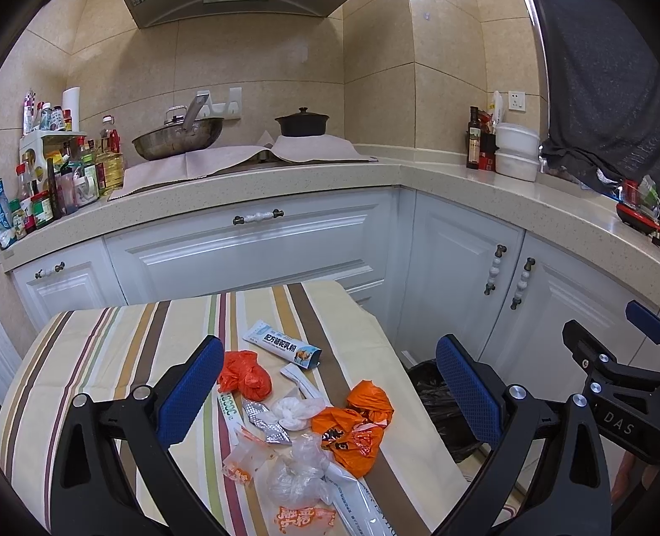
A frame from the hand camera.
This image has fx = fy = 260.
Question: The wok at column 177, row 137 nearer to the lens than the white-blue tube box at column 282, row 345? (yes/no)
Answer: no

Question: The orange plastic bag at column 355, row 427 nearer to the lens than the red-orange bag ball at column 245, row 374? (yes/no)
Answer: yes

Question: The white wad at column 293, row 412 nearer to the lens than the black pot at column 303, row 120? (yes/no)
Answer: yes

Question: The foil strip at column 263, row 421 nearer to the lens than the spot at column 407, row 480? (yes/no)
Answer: no

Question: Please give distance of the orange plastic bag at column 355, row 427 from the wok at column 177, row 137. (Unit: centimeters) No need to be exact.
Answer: Best guess: 75 cm.

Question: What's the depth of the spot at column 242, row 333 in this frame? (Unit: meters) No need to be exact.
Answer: Approximately 0.39 m.

